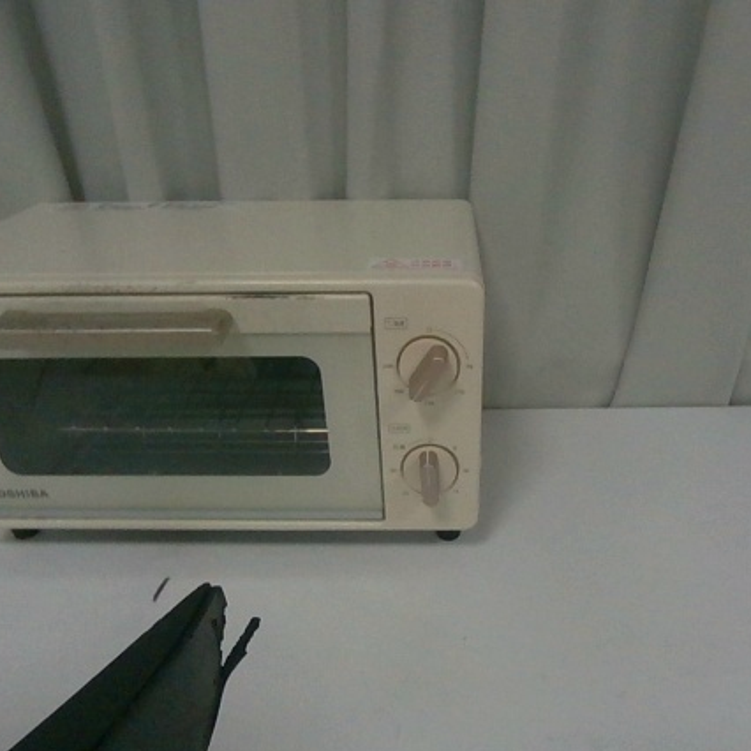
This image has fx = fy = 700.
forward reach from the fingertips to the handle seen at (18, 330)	10.3 inches
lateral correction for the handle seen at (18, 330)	Left
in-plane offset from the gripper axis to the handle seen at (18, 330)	8.6 inches left, 2.6 inches down
